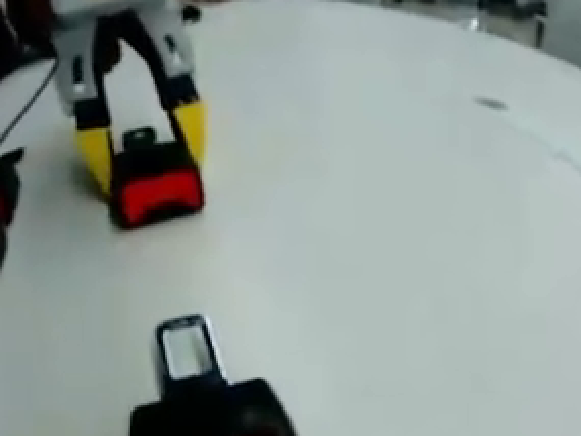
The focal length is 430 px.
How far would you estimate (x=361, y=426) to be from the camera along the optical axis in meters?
0.14

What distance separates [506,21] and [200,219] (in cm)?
567.8

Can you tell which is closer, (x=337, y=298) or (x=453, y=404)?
(x=453, y=404)

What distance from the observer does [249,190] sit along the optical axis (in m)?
0.27

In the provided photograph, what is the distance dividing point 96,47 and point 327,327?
0.757ft

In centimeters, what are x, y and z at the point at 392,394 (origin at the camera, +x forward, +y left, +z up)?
(15.2, -4.1, -6.5)

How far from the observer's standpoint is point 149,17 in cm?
26.1

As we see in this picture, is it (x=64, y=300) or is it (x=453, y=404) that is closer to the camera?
(x=453, y=404)

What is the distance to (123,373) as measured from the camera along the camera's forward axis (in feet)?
0.51

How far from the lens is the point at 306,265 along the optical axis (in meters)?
0.21

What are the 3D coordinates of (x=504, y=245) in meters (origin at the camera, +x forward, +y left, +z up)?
(0.232, -0.127, -0.011)

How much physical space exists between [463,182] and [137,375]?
0.812 ft

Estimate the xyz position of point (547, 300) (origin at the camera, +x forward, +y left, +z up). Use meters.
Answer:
(0.196, -0.137, -0.036)

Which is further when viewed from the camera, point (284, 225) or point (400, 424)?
point (284, 225)

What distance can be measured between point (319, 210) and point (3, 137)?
380 mm

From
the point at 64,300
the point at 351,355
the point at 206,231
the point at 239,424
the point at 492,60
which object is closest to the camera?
the point at 239,424

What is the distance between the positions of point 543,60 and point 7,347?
40.11 inches

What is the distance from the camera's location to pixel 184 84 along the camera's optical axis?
0.886ft

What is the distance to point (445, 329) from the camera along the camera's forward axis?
18.0cm

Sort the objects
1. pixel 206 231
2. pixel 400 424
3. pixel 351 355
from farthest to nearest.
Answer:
pixel 206 231 > pixel 351 355 > pixel 400 424

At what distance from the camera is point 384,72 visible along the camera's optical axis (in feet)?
1.76

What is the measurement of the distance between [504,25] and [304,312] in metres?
5.66

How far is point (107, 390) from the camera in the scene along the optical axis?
0.15m
